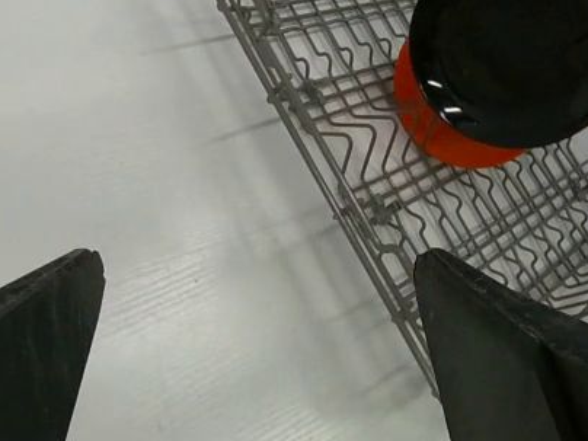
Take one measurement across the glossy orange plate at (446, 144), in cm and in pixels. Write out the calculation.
Physical size: about 12.2 cm
Edge pixels: (395, 79), (492, 166)
Size in pixels = sqrt((492 - 395)^2 + (166 - 79)^2) = 130 px
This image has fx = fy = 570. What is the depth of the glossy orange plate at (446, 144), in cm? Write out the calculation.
Depth = focal length * physical size / size in pixels = 570 * 12.2 / 130 = 53.5 cm
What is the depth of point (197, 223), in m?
0.41
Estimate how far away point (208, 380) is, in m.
0.37
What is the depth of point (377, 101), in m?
0.54
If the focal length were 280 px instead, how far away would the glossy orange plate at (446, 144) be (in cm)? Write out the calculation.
Depth = focal length * physical size / size in pixels = 280 * 12.2 / 130 = 26.3 cm
